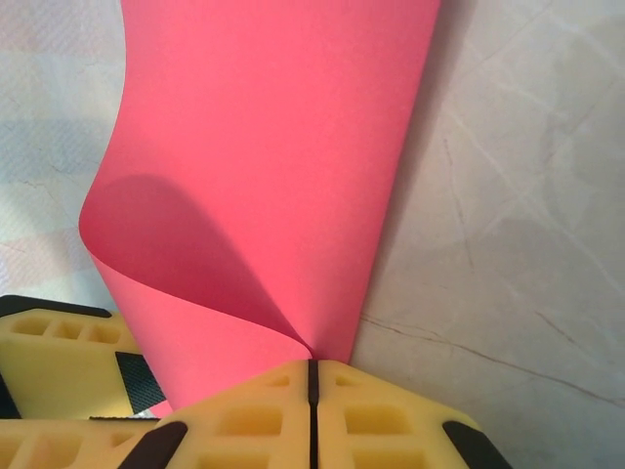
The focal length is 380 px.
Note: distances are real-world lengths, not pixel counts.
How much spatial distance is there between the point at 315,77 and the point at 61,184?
0.488 feet

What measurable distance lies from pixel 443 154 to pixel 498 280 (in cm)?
2.3

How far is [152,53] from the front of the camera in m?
0.099

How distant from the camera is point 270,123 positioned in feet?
0.267

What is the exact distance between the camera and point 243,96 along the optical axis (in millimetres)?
84

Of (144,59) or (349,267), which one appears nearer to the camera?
(349,267)

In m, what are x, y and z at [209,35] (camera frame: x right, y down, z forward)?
(-0.022, -0.045, 0.085)

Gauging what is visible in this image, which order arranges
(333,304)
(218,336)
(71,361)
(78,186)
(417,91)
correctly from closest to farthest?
1. (417,91)
2. (333,304)
3. (218,336)
4. (71,361)
5. (78,186)

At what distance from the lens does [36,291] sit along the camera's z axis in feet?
0.778

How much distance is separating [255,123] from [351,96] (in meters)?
0.024

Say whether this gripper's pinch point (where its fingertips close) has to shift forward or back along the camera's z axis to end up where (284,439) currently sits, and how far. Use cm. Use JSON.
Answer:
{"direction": "back", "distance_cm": 3.5}

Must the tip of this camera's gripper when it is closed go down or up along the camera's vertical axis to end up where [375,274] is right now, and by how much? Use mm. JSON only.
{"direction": "up", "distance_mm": 27}

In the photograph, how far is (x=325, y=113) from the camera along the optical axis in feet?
0.239

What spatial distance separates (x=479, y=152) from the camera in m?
0.061

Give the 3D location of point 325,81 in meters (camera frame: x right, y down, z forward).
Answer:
(0.003, -0.029, 0.071)

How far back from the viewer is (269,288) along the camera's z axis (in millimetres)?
94

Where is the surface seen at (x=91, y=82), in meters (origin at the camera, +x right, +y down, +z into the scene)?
(-0.074, -0.053, 0.130)

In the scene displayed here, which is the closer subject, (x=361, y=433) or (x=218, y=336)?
(x=361, y=433)

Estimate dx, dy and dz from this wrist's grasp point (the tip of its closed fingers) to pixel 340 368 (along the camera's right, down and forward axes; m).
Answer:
(0.006, -0.006, -0.010)

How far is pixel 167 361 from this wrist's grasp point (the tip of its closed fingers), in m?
0.054

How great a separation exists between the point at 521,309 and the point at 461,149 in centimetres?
2.8

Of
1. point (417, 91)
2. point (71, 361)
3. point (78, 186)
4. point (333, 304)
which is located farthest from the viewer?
point (78, 186)

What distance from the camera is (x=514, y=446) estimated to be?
0.227 feet

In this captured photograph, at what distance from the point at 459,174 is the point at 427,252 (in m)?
0.015

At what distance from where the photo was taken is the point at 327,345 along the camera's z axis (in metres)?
0.089

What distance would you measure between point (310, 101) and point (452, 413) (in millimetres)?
62

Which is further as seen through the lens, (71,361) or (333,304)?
(71,361)
